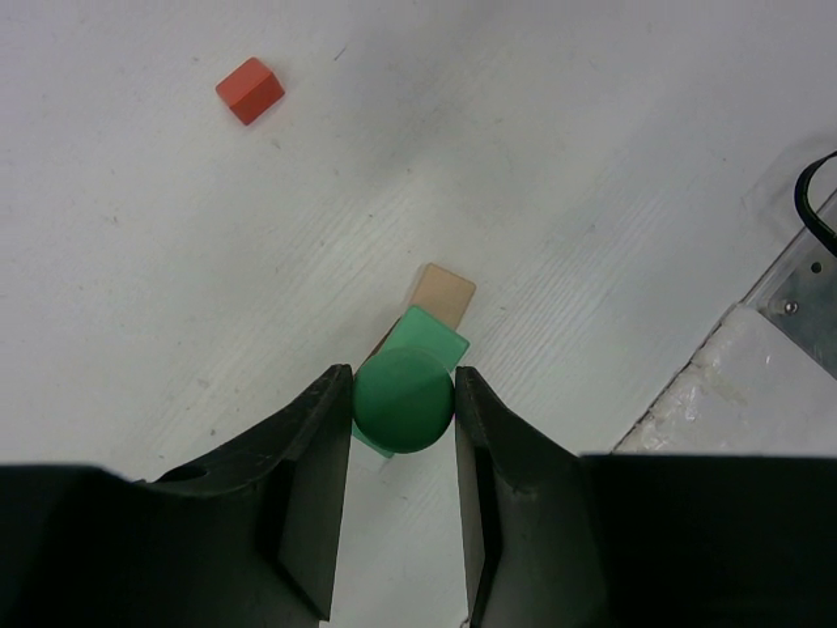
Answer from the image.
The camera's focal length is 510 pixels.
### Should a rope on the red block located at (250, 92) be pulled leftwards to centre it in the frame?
no

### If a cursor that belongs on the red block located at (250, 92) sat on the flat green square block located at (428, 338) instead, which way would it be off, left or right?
right

